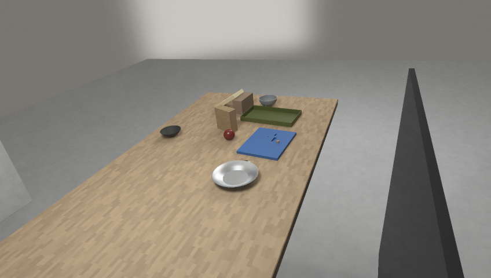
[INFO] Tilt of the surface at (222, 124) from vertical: 0 deg
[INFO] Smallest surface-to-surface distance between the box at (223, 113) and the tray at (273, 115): 0.070 metres
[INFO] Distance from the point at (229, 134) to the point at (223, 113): 0.104 metres
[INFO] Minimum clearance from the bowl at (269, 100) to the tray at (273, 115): 0.020 metres
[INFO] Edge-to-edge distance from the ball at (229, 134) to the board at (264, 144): 0.052 metres
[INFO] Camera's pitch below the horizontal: 28 deg
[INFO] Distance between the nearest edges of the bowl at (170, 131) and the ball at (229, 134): 0.185 metres
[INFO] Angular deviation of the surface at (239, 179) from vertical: 90 deg
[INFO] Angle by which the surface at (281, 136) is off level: 0 deg
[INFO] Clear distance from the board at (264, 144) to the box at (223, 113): 0.080 metres
